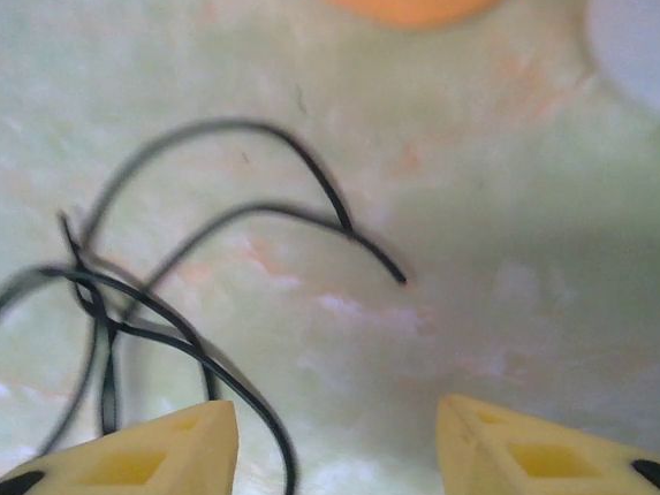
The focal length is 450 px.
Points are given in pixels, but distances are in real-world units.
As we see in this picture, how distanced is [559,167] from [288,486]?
0.454 ft

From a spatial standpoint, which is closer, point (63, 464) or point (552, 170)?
point (63, 464)

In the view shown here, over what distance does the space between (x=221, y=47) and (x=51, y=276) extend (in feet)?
0.409

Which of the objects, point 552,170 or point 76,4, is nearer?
point 552,170

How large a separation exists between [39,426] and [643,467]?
0.655ft

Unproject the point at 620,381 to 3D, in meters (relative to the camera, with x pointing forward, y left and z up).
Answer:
(0.130, -0.085, -0.039)

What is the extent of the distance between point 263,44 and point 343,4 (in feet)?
0.126

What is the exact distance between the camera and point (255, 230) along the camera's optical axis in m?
0.172

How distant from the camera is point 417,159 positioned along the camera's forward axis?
6.38 inches

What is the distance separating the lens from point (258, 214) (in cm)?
17.3

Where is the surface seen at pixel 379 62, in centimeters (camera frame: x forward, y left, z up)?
(17.5, -1.9, 7.3)

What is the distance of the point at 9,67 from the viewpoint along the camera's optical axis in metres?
0.231

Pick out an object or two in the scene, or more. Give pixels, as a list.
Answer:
- thin black cable [227, 124]

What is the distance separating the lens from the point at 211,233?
0.177 meters

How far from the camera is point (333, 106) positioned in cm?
17.6

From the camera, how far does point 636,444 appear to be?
0.125 m

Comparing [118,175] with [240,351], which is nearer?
[240,351]

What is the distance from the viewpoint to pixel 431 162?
0.526 feet
